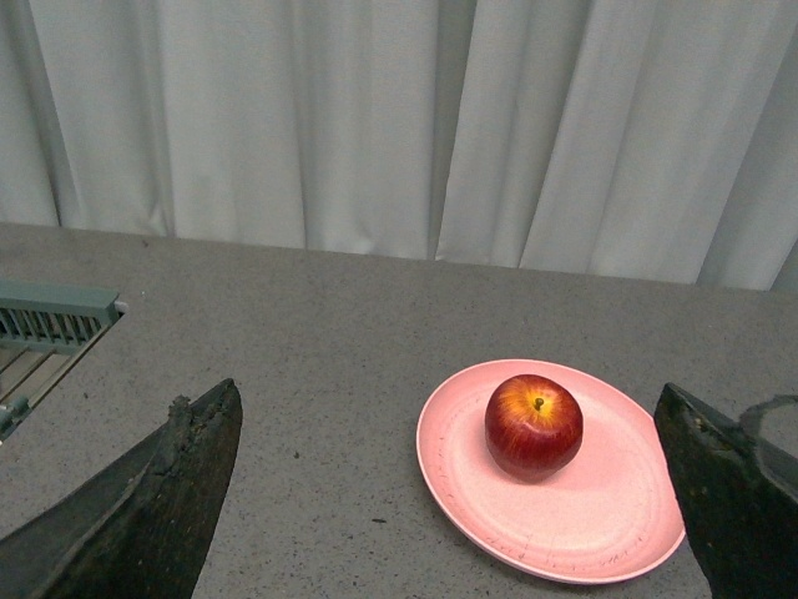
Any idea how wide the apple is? About 0.076 metres
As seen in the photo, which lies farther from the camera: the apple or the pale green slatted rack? The pale green slatted rack
